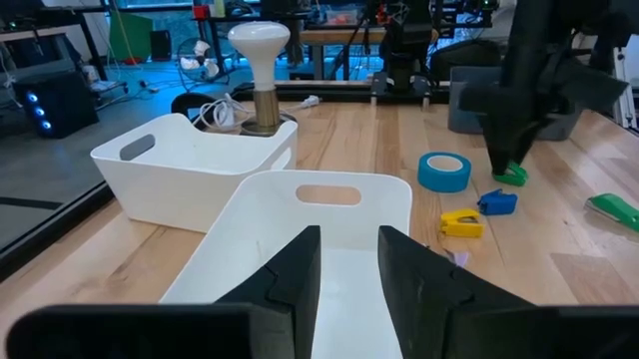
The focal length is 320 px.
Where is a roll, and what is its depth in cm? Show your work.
Location: (444, 168)
Edge pixels: (418, 172), (470, 172)
Apparent span = 470 − 418 = 52 px
True span ≈ 5.9 cm
Distance = focal length × true span / apparent span = 320 × 5.9 / 52 = 36.3 cm
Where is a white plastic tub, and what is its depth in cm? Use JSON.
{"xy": [174, 168], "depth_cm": 29.3}
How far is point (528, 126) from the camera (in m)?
0.362
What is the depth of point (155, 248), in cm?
31.9
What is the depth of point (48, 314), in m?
0.035
